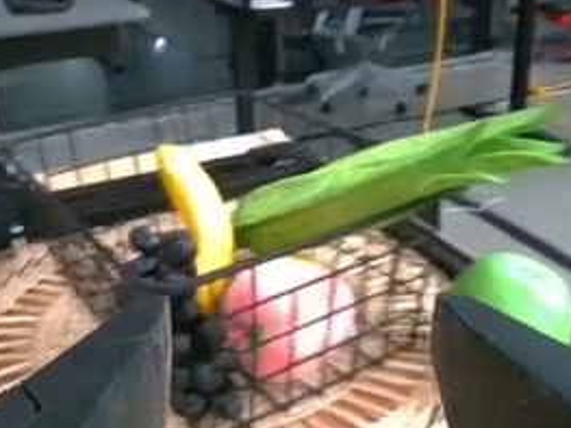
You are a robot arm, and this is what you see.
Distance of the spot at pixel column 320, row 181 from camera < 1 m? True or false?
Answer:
true
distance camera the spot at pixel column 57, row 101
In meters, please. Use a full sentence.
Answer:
Seen from the camera, the spot at pixel column 57, row 101 lies at a depth of 3.56 m.
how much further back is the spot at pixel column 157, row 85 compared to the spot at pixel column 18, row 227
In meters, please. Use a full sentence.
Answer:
The depth gap between the spot at pixel column 18, row 227 and the farther spot at pixel column 157, row 85 is 3.05 m.
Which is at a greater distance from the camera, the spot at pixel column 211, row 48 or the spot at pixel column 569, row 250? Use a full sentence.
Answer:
As for the spot at pixel column 211, row 48 and the spot at pixel column 569, row 250, the farther away is the spot at pixel column 211, row 48.
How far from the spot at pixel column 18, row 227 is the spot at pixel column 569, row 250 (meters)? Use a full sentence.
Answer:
The real-world distance between the spot at pixel column 569, row 250 and the spot at pixel column 18, row 227 is approximately 2.06 m.
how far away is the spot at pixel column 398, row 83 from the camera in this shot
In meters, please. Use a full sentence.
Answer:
The spot at pixel column 398, row 83 lies at roughly 3.66 m from the camera.
